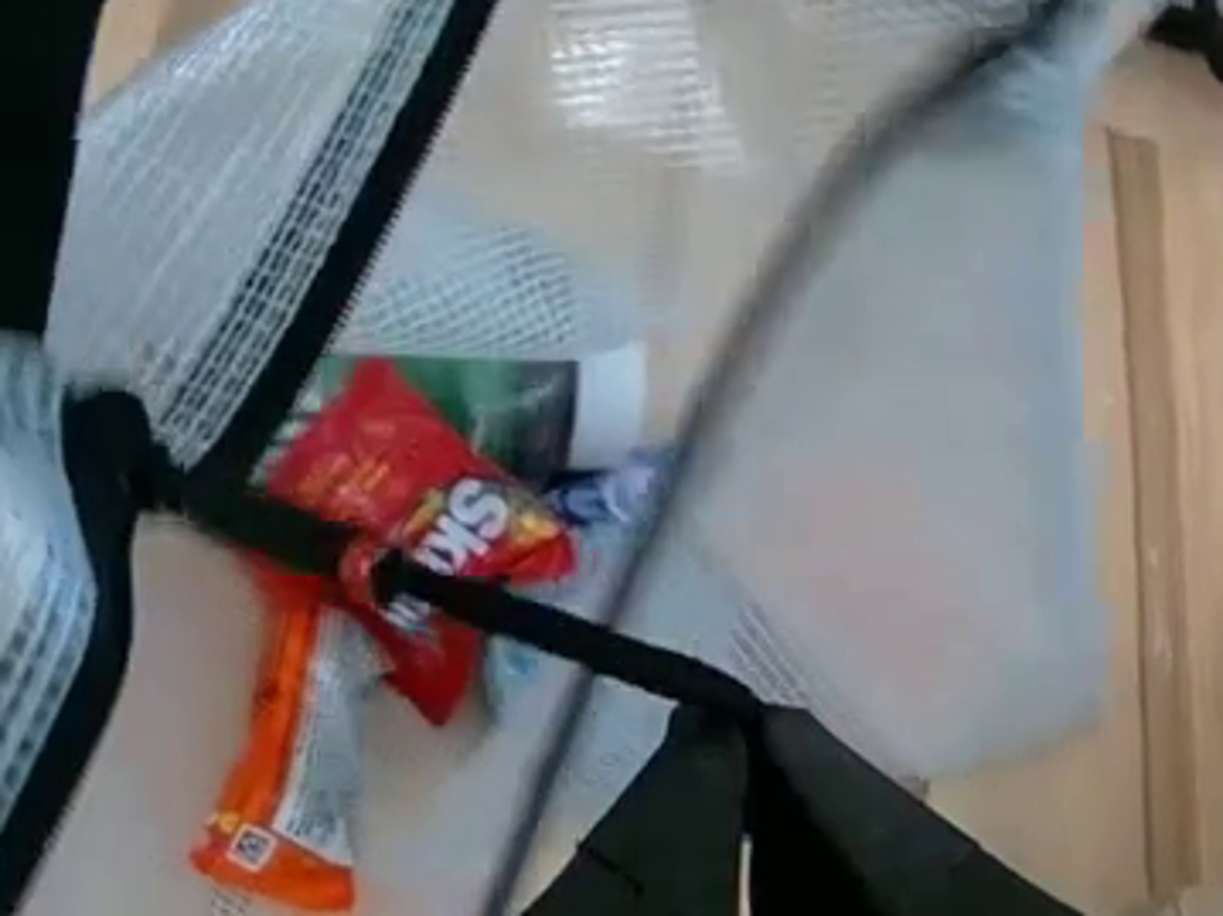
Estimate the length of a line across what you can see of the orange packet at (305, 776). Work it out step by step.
True size ≈ 7.1 cm
Edge pixels: (266, 897), (354, 625)
Size in pixels = √((354 - 266)² + (897 - 625)²) = 286 px
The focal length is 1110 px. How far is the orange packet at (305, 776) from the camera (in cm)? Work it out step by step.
Distance from the camera = focal length · true size / size in pixels = 1110 · 7.1 / 286 = 27.6 cm
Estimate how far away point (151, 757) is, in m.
0.28
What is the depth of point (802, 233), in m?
0.37
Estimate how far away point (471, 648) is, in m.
0.29
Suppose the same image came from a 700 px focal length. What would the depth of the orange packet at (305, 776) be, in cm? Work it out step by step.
Distance from the camera = focal length · true size / size in pixels = 700 · 7.1 / 286 = 17.4 cm
